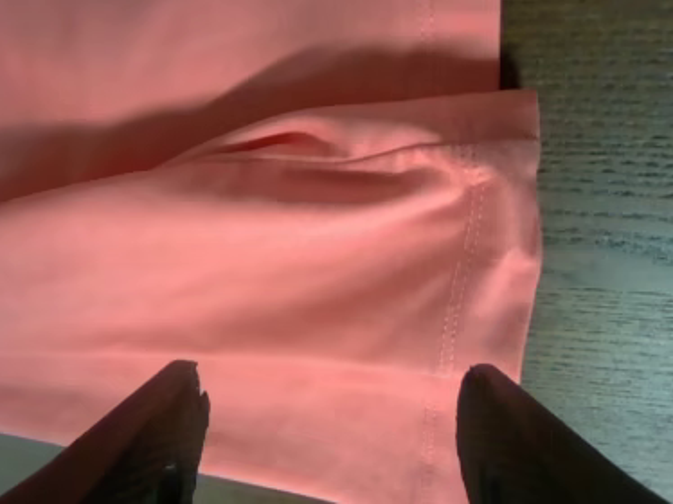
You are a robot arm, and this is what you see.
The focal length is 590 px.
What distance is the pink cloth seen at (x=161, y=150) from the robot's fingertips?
It measures 9.5 centimetres.
